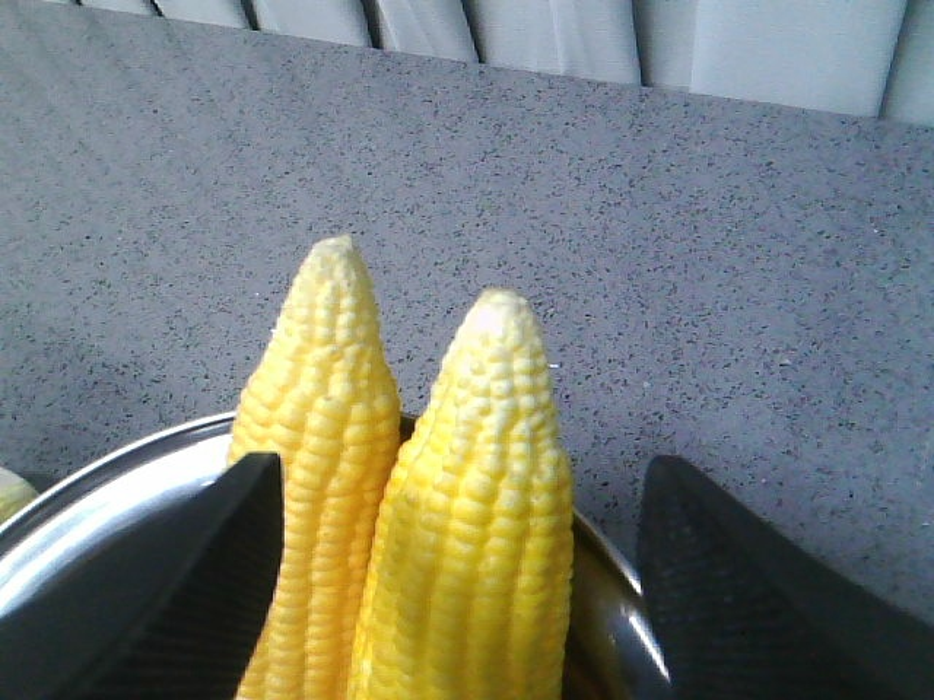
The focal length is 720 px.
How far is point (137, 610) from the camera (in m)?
0.071
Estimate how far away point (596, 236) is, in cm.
38.2
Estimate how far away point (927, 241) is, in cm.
33.2
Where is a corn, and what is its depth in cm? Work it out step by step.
Pixel: (464, 604)
Edges: (386, 490), (570, 510)
Span in pixels = sqrt((570 - 386)^2 + (510 - 490)^2) = 185 px
Actual span: about 3.7 cm
Distance = focal length * actual span / span in pixels = 720 * 3.7 / 185 = 14.4 cm
